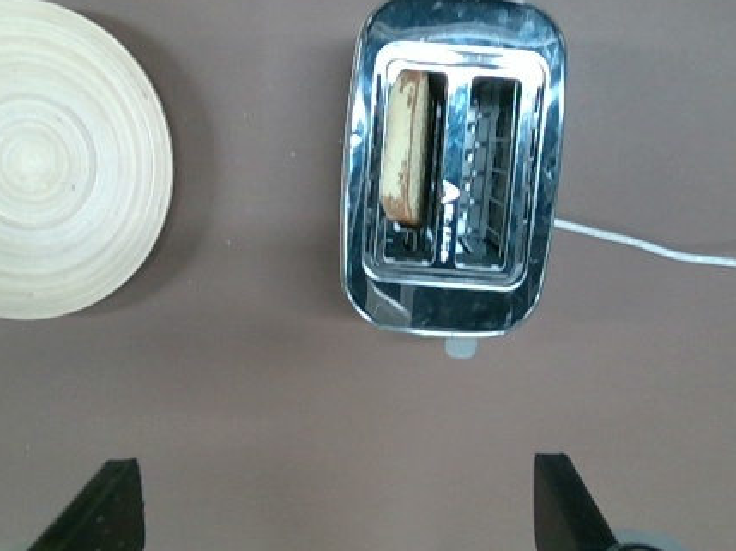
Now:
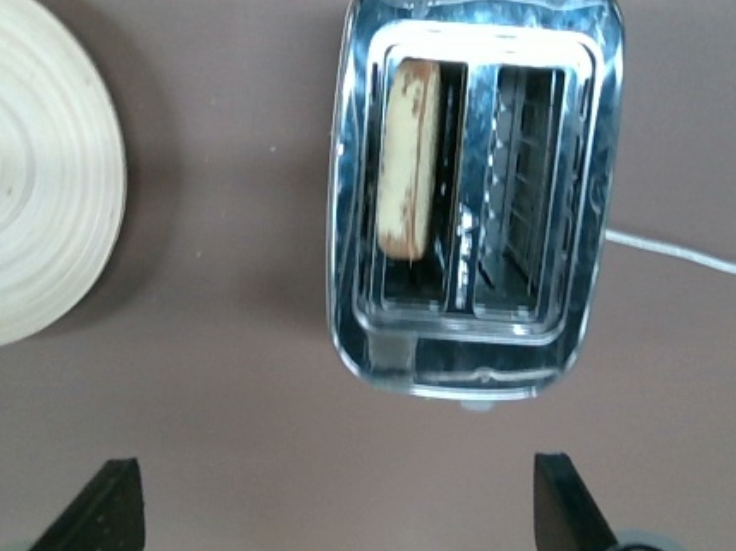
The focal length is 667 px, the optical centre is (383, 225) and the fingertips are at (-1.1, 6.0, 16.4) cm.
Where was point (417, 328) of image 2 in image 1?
[411, 277]
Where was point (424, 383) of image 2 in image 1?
[417, 325]
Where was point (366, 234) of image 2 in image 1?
[371, 204]
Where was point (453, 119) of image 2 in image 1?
[440, 123]
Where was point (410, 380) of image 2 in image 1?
[406, 322]
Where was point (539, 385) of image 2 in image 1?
[508, 325]
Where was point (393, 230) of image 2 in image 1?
[393, 192]
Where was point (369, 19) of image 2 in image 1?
[375, 41]
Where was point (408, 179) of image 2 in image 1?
[404, 153]
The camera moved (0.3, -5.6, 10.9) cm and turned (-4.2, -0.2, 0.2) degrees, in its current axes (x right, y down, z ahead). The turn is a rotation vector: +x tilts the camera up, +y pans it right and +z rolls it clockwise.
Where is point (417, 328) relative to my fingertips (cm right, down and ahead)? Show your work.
In image 1: (411, 277)
Lens distortion: small
Corrected for the turn = (411, 277) rotated by (4.2, 0.2, -0.2) degrees = (413, 228)
Disparity in y = 228 - 328 = -100 px
Pixels from centre = 228 - 225 = 3 px
Depth = (focal length × move down - pixels from centre × move ahead) / disparity = (667 × (-5.6) - 3 × 10.9) / (-100) = (-3735.2 - 32.7) / (-100) = -3767.9 / (-100) = 37.7 cm
Right of the camera = (x - centre x) × depth / focal length = (417 - 383) × 37.7 / 667 = 1.9 cm
Down from the camera = (y - centre y) × depth / focal length = (328 - 225) × 37.7 / 667 = 5.8 cm
Offset = (right, down, depth) - fingertips = (1.9, 5.8, 37.7) - (-1.1, 6.0, 16.4) = (3.0, -0.2, 21.3) cm
If I closed now, would that point be between the fingertips? no
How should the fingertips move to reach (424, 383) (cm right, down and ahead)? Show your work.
In image 1: (417, 325)
Lens distortion: small
Corrected for the turn = (417, 325) rotated by (4.2, 0.2, -0.2) degrees = (419, 275)
Disparity in y = 275 - 383 = -108 px
Pixels from centre = 275 - 225 = 50 px
Depth = (focal length × move down - pixels from centre × move ahead) / disparity = (667 × (-5.6) - 50 × 10.9) / (-108) = (-3735.2 - 545) / (-108) = -4280.2 / (-108) = 39.6 cm
Right of the camera = (x - centre x) × depth / focal length = (424 - 383) × 39.6 / 667 = 2.4 cm
Down from the camera = (y - centre y) × depth / focal length = (383 - 225) × 39.6 / 667 = 9.4 cm
Offset = (right, down, depth) - fingertips = (2.4, 9.4, 39.6) - (-1.1, 6.0, 16.4) = (3.5, 3.4, 23.2) cm
If I closed now, would that point be between the fingertips? no
